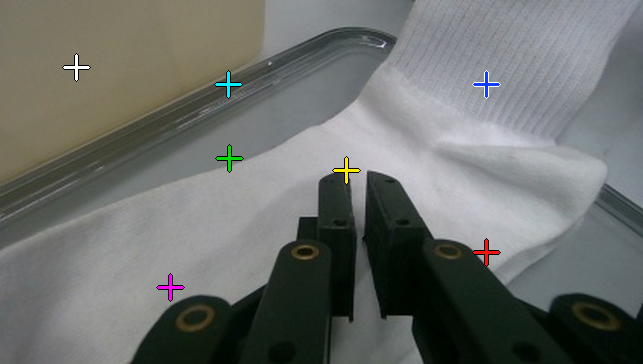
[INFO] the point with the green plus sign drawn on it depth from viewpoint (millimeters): 131
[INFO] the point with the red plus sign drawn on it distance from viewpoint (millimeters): 101
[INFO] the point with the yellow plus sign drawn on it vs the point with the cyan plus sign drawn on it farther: point with the cyan plus sign drawn on it
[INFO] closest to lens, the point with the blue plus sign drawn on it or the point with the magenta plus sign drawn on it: point with the magenta plus sign drawn on it
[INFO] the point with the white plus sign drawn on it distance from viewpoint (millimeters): 101
